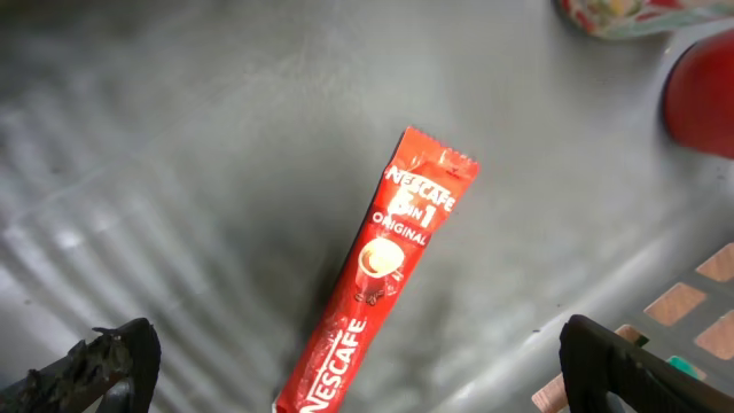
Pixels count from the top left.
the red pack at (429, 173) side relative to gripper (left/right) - right
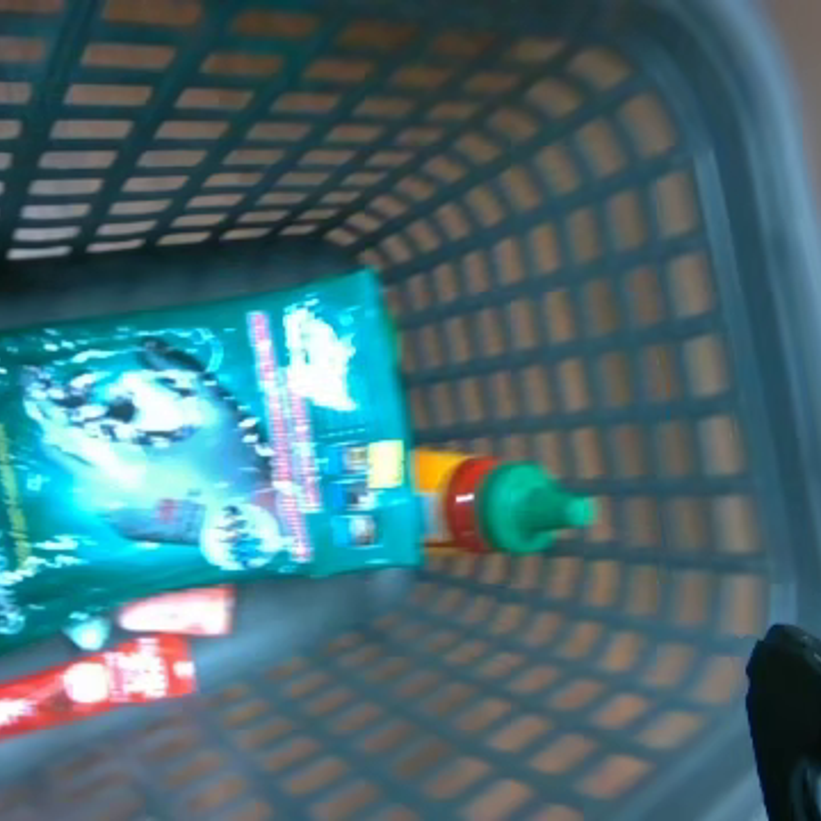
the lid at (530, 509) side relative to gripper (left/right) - right
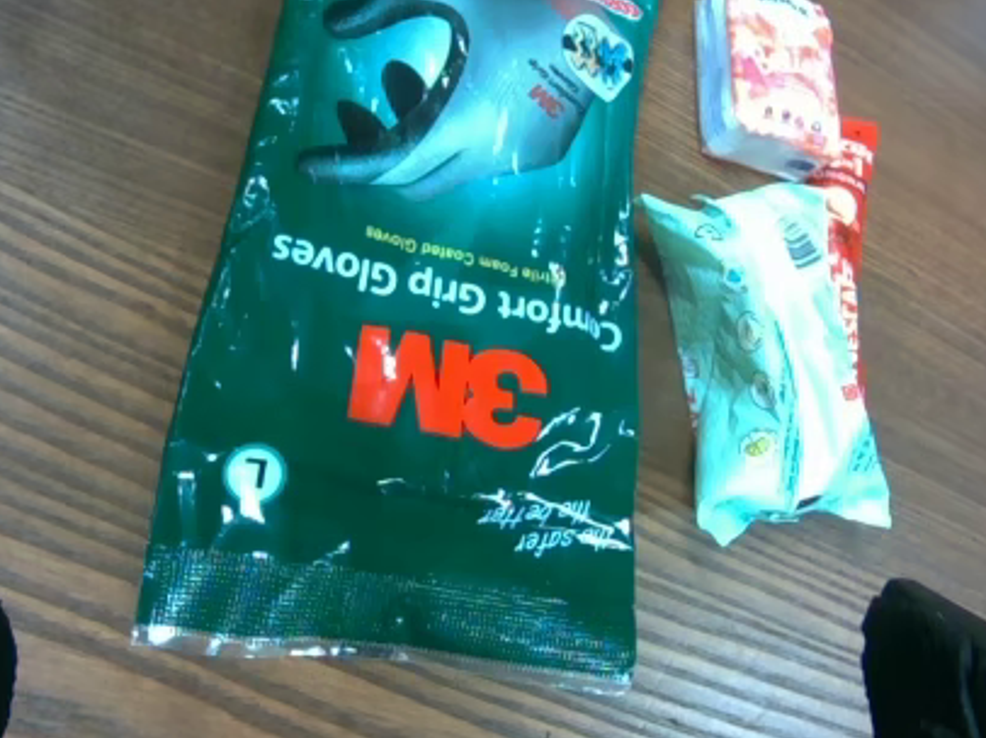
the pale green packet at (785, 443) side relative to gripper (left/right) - right
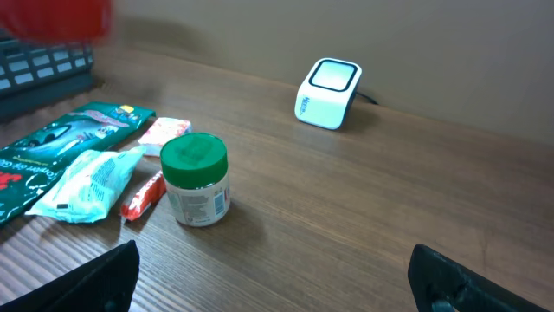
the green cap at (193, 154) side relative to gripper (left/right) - left
